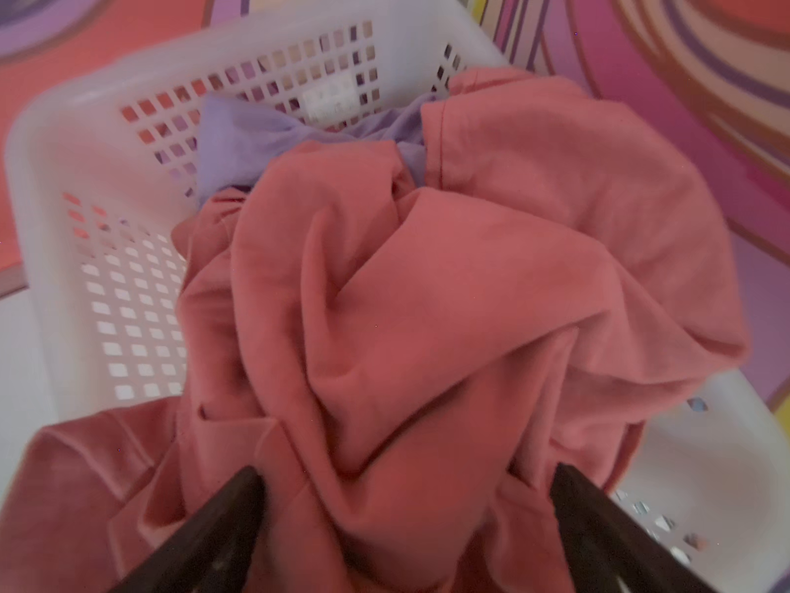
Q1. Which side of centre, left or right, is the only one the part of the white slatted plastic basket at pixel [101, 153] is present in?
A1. left

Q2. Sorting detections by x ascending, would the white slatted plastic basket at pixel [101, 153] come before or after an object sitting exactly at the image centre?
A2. before

